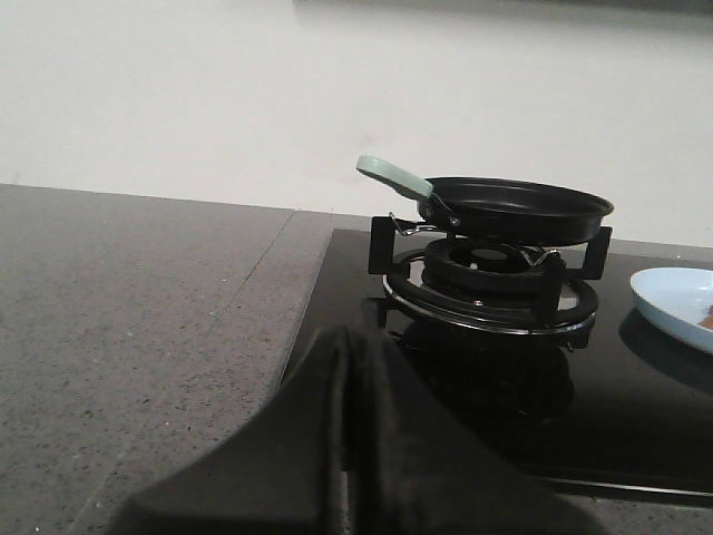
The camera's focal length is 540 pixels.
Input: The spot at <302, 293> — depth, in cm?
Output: about 46.1 cm
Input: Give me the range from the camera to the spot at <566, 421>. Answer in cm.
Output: about 29.9 cm
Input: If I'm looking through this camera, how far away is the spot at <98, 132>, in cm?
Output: about 73.3 cm
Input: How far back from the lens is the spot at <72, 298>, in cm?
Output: about 41.8 cm
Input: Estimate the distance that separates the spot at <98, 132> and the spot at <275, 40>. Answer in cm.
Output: about 26.8 cm
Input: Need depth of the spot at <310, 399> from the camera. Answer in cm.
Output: about 8.5 cm
